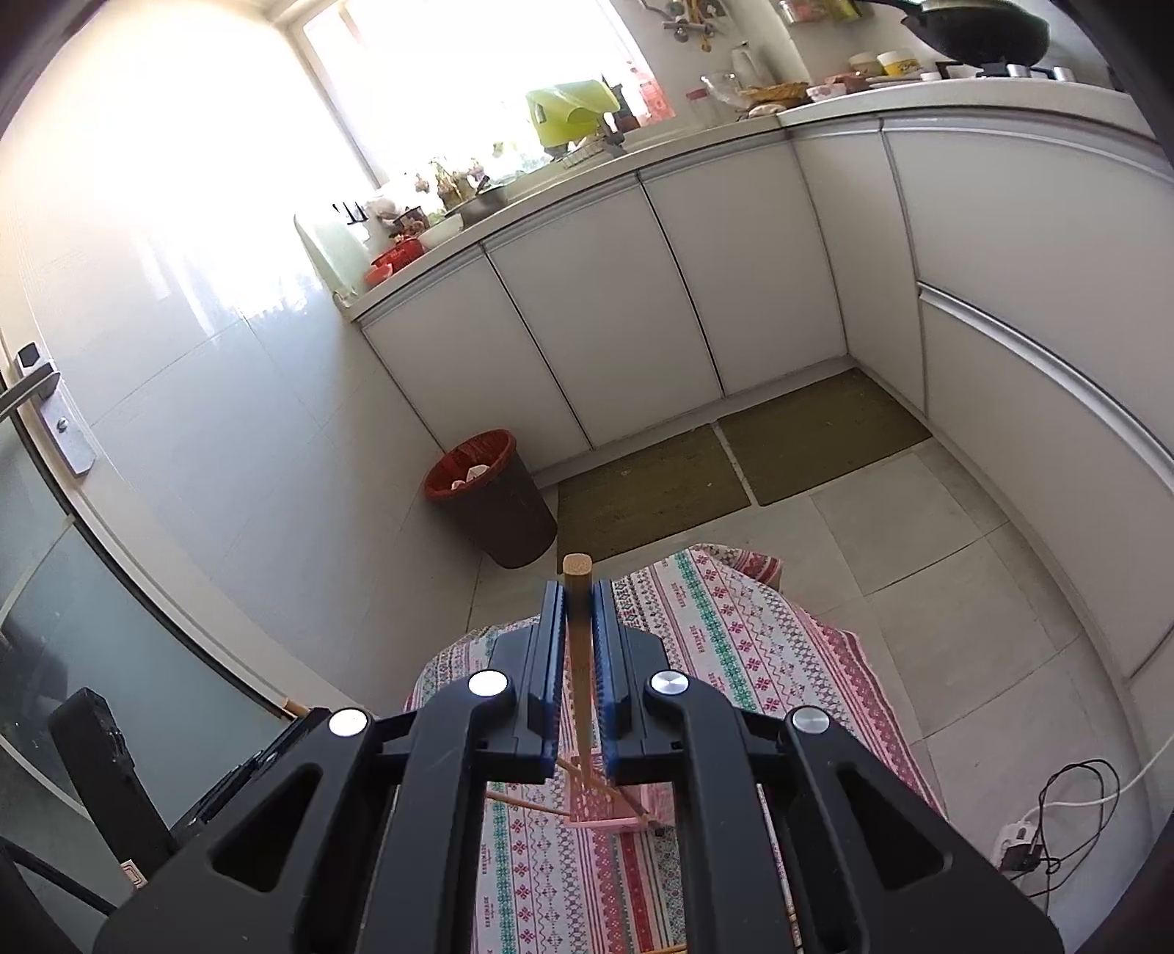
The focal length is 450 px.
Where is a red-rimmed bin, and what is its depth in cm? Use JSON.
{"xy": [499, 508], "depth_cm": 107.0}
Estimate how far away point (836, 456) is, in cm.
96.0
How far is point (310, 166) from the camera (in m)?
0.948
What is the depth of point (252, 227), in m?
0.701
